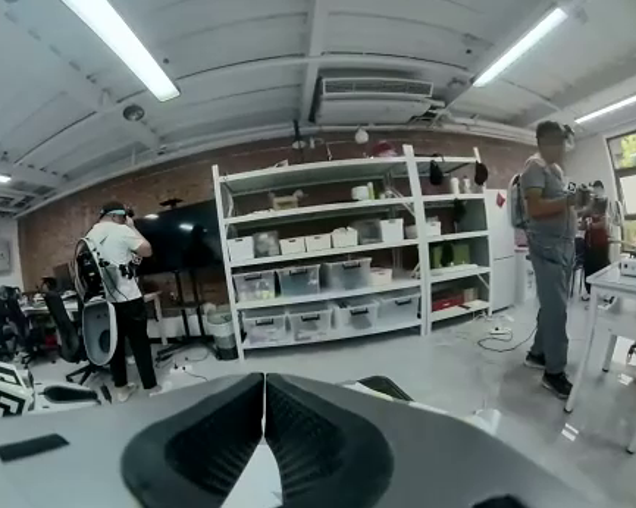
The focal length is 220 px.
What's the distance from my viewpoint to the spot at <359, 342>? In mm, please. 2302
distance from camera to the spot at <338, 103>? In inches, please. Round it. 87
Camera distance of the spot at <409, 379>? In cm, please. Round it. 160
